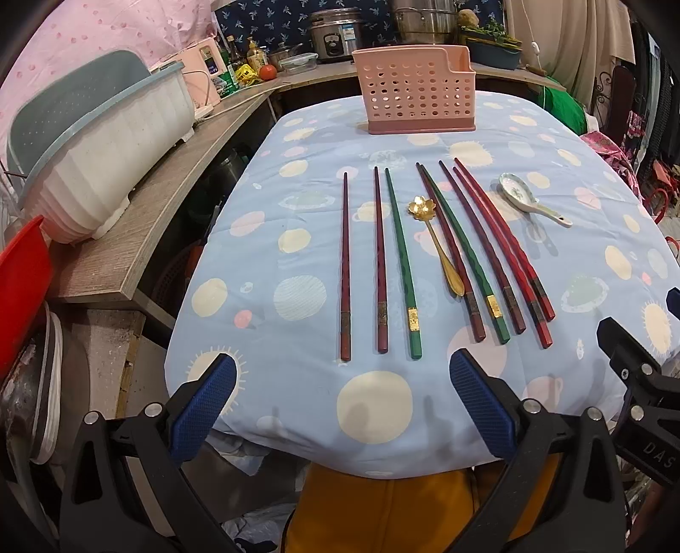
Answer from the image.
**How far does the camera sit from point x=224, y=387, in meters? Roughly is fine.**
0.10 meters

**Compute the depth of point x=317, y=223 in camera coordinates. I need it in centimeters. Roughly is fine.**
28 centimeters

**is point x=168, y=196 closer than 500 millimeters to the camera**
yes

